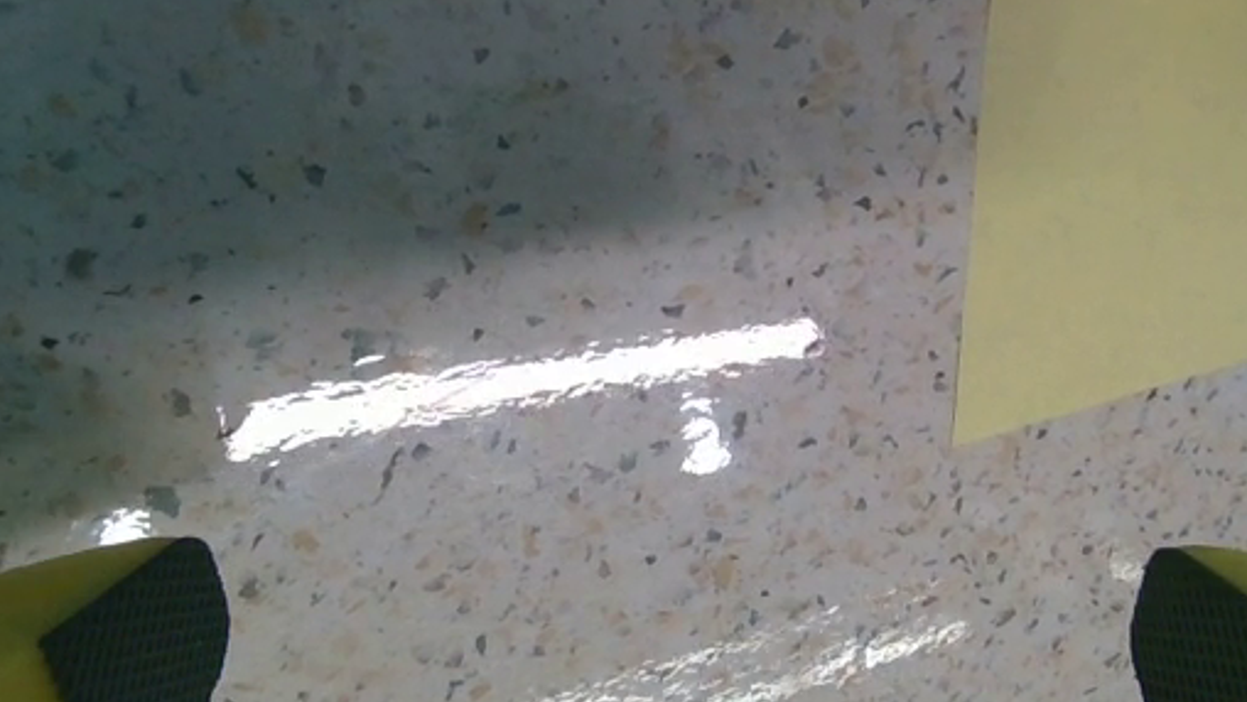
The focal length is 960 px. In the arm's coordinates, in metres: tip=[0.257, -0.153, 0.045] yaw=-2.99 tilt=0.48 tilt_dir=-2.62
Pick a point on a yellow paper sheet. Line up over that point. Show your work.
Yellow paper sheet: pixel (1211, 190)
Spot straight below the gripper: (557, 430)
Gap right in the picture ≈ 0.117 m
Gap up in the picture ≈ 0.020 m
Picture right, in the arm's axes = (cos(yaw), sin(yaw)) = (cos(-2.99), sin(-2.99)) = (-0.989, -0.151)
Picture up, in the arm's axes = (-sin(yaw), cos(yaw)) = (0.151, -0.989)
Move = gap right · picture right + gap up · picture up = 0.117 · (-0.989, -0.151) + 0.020 · (0.151, -0.989) = (-0.113, -0.037) m
Target = tip + move = (0.257, -0.153) + (-0.113, -0.037) = (0.144, -0.190) m
Length of the move = √((-0.113)² + (-0.037)²) = 0.119 m
Lined up already (within 0.02 m)? 0.119 ≥ 0.02, so no
